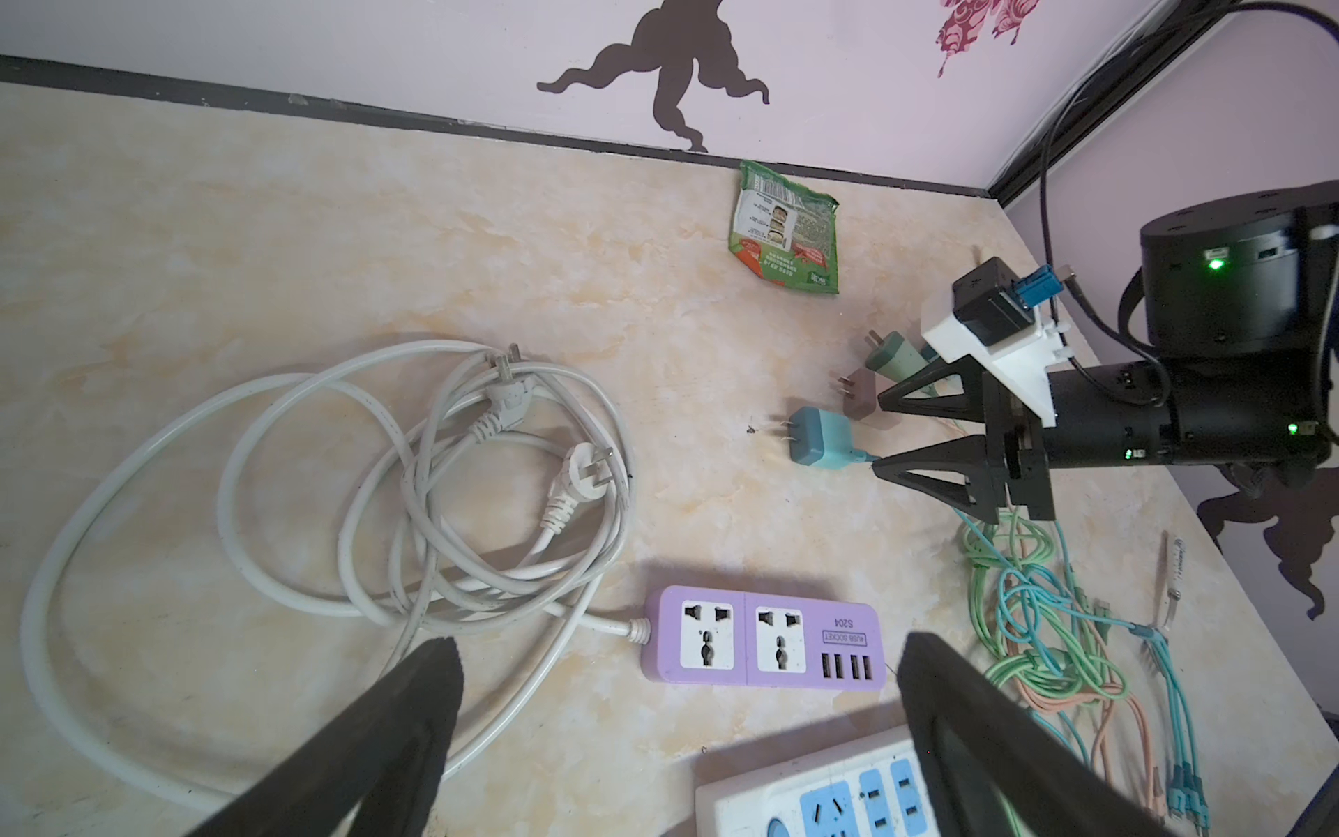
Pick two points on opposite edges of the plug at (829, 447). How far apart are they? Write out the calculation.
True size ≈ 4.4 cm
Edge pixels: (826, 468), (835, 413)
Size in the image = sqrt((835 - 826)^2 + (468 - 413)^2) = 56 px
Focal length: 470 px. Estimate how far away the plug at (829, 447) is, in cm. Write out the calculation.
Depth = focal length * true size / size in the image = 470 * 4.4 / 56 = 36.9 cm
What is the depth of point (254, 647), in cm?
23.0
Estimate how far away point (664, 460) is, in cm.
35.0
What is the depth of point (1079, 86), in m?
0.655
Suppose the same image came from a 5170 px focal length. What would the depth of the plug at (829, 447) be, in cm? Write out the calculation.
Depth = focal length * true size / size in the image = 5170 * 4.4 / 56 = 406.2 cm
